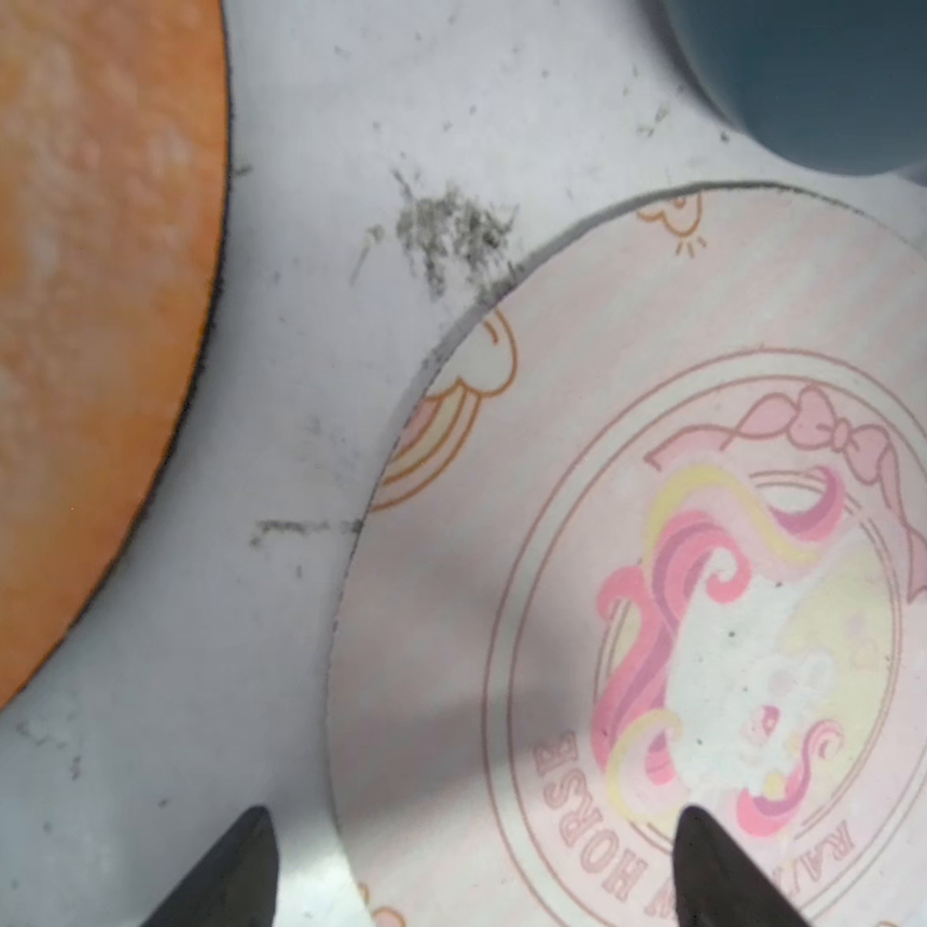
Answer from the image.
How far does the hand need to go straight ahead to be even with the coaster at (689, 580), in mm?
Close to 37 mm.
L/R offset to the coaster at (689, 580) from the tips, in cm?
Close to 4.1 cm to the right.
